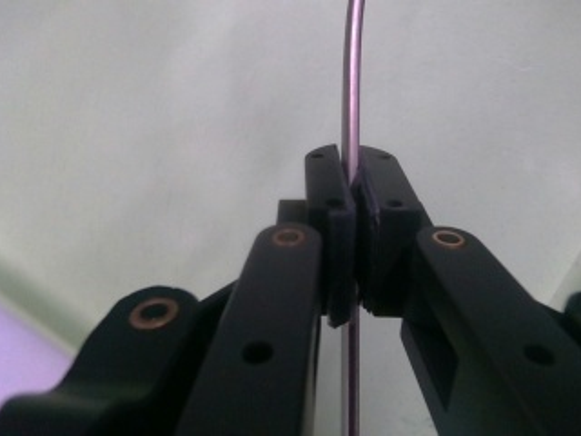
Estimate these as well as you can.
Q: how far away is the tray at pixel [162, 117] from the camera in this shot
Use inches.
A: 6
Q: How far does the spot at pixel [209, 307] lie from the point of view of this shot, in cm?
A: 7
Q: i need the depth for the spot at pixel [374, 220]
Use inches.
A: 3
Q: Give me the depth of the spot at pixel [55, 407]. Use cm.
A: 4
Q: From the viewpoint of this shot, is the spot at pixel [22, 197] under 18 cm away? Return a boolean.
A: true
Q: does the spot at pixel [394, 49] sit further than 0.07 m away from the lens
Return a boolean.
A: true
